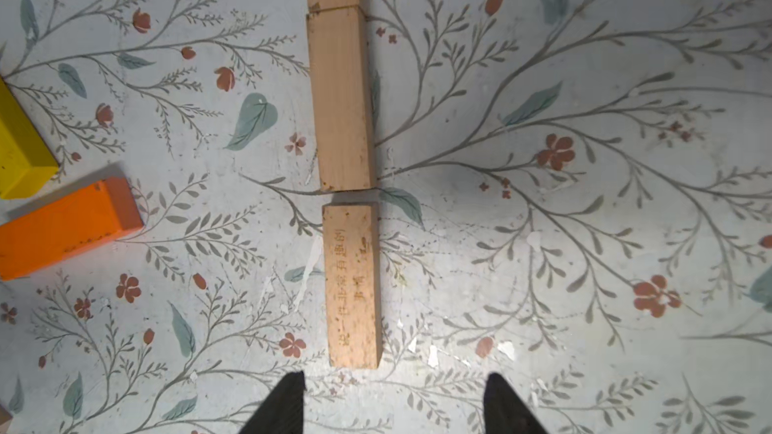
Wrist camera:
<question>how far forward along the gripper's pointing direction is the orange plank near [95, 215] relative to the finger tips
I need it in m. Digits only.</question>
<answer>0.095</answer>
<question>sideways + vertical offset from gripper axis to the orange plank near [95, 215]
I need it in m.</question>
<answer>left by 0.164 / up by 0.001</answer>
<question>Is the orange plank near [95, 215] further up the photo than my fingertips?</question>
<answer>yes</answer>
